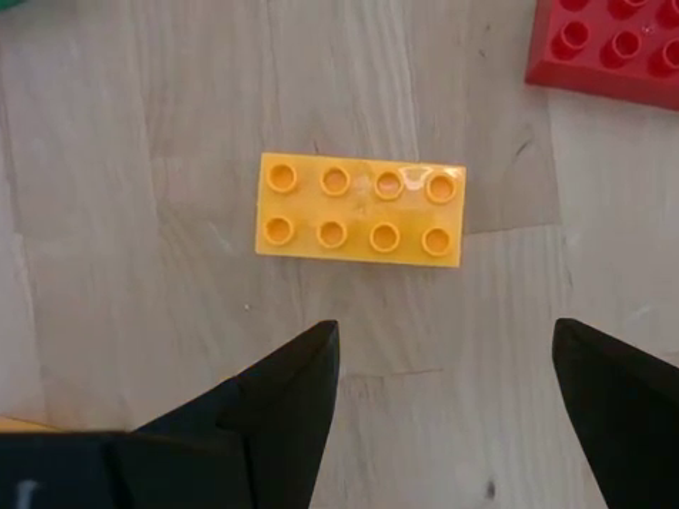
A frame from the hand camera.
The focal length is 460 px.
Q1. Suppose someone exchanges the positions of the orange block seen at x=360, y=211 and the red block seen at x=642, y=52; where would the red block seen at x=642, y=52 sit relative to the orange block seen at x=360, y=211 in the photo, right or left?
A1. left

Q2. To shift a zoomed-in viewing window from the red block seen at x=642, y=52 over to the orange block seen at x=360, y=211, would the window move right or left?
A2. left

